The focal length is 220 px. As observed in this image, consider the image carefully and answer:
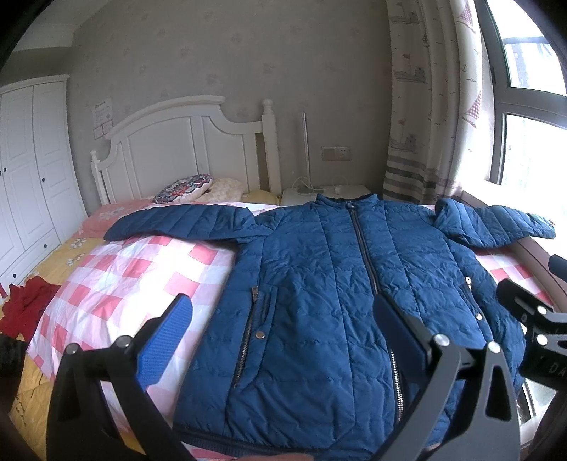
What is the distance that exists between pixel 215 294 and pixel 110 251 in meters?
0.356

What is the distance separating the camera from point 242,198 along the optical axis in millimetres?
1278

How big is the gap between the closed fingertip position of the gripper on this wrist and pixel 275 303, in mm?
230

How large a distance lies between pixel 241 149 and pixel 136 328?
3.961ft

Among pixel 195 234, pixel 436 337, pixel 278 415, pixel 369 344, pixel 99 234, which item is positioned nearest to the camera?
pixel 436 337

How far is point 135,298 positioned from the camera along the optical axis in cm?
32.8

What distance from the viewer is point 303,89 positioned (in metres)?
1.098

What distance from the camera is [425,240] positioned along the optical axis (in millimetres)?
436

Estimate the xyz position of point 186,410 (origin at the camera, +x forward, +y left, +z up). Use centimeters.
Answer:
(17.8, 11.4, -21.1)

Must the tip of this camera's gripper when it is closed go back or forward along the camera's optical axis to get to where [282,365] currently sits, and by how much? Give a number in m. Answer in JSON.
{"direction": "forward", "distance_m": 0.114}

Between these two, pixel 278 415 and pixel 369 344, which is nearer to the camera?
pixel 278 415

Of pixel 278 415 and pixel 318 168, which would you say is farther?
pixel 318 168

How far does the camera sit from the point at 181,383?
236 millimetres

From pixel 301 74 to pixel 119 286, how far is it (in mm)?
1352

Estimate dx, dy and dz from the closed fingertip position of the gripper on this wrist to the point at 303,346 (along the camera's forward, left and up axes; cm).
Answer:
(13.6, -3.0, -11.7)

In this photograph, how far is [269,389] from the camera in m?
0.214

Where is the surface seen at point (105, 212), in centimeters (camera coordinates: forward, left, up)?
(125.2, 134.1, 16.6)

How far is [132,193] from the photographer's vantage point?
1460 millimetres

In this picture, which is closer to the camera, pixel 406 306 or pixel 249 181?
pixel 406 306

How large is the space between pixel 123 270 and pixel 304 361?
1.389 ft

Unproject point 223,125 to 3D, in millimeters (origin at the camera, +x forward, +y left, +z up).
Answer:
(1211, 362, 677)

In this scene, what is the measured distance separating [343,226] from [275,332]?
0.349m

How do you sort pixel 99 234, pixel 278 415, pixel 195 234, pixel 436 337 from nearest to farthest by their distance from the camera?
pixel 436 337 < pixel 278 415 < pixel 195 234 < pixel 99 234

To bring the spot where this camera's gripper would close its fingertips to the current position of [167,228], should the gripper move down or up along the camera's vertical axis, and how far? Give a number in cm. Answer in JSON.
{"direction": "up", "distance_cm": 5.0}

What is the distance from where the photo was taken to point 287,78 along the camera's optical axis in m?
1.069

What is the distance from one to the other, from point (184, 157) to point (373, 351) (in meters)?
1.495

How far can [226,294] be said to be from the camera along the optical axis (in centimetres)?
37.0
